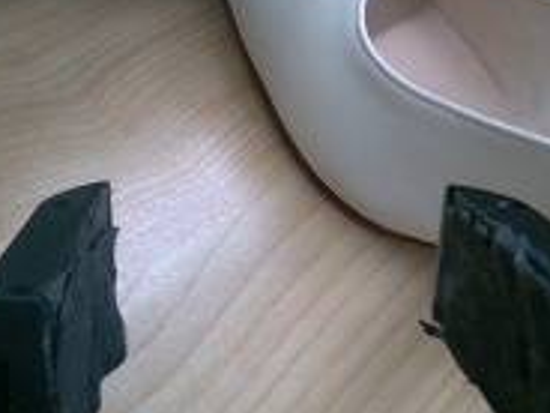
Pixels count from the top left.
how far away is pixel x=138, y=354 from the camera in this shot 13.8 cm
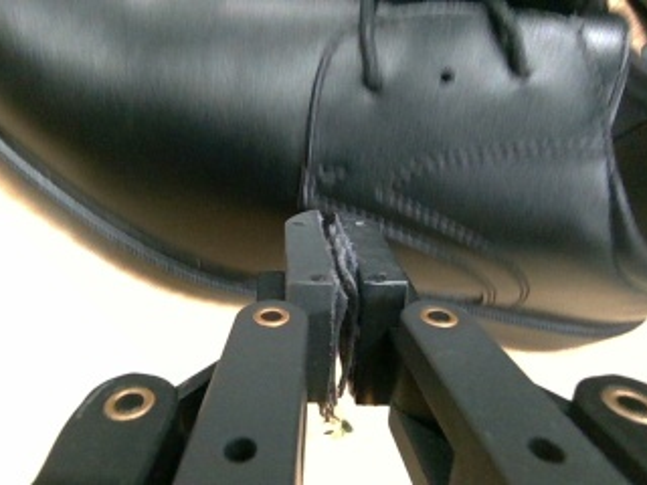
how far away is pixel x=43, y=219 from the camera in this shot 14.9 cm
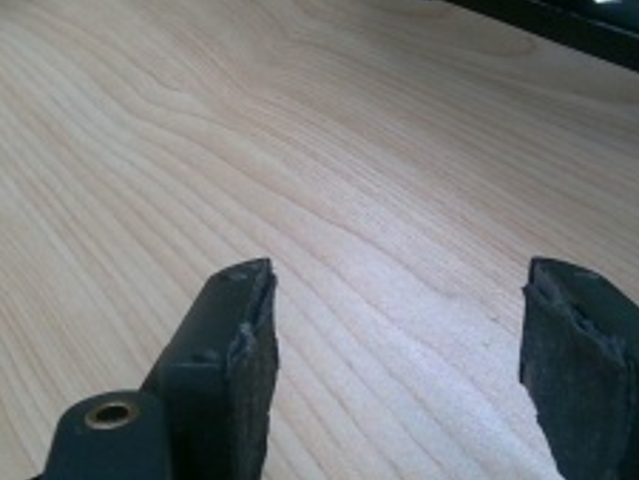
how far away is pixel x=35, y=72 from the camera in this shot 31.3 cm
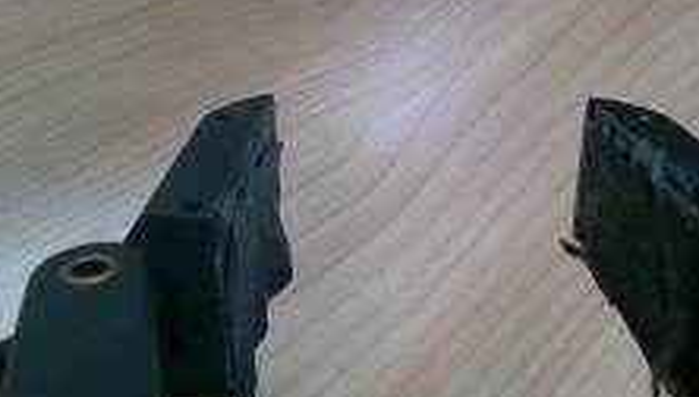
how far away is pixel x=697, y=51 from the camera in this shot 22.2 cm
